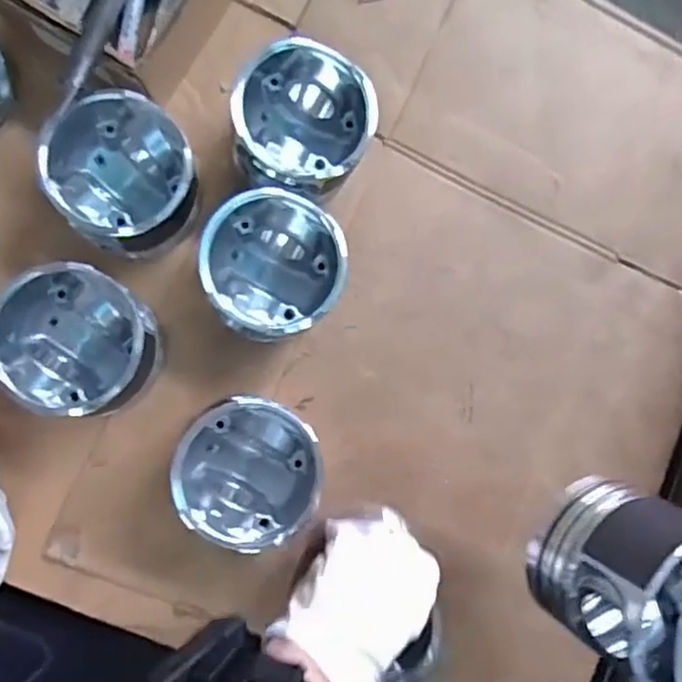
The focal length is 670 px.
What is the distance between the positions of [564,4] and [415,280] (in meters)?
0.318

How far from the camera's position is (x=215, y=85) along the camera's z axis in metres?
0.621

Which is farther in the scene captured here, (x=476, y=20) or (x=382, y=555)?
(x=476, y=20)

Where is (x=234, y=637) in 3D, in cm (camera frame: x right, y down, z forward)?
(-6.5, 18.1, 40.6)

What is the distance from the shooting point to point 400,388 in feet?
2.047

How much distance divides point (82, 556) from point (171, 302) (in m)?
0.232

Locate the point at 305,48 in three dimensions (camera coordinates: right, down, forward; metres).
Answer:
(-0.028, -0.233, 0.531)

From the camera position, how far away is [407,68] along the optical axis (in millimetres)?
637

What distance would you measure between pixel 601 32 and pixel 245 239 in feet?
1.390

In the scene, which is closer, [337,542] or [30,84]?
[337,542]

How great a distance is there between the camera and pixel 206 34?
62.0 cm

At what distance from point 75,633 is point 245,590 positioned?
0.152m

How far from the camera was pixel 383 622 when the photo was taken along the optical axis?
43.1 cm

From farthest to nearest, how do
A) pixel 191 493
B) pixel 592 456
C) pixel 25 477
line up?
pixel 592 456
pixel 25 477
pixel 191 493

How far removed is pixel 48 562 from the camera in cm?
56.8

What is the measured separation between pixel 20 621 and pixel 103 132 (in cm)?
41.3

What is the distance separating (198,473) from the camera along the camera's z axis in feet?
1.785

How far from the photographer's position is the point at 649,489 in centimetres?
64.9

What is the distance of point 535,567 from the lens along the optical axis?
0.467 m

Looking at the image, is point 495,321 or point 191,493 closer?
point 191,493

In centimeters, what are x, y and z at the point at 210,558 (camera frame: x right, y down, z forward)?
(-11.7, 19.5, 59.6)

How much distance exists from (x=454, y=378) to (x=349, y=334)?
0.369ft

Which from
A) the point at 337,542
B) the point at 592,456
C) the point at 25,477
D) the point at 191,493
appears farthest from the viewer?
the point at 592,456
